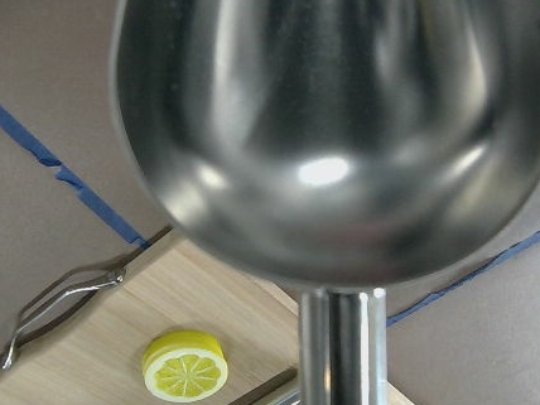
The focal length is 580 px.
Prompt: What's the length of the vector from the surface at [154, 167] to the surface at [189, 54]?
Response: 27 mm

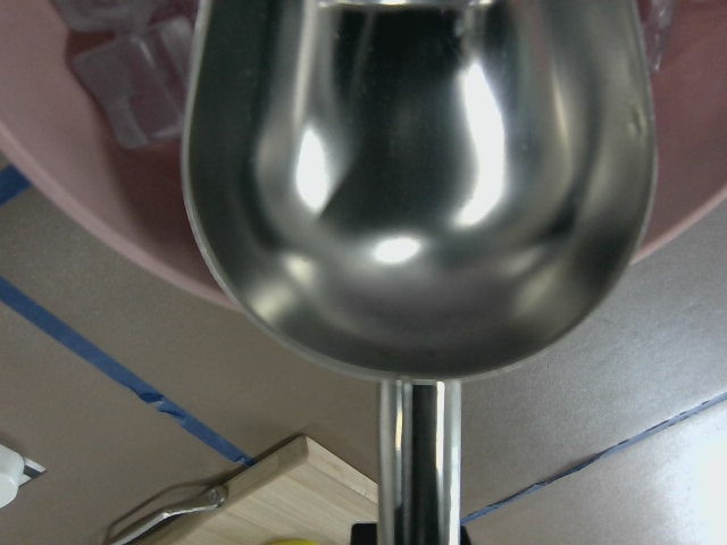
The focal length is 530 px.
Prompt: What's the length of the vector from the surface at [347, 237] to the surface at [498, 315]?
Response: 37 mm

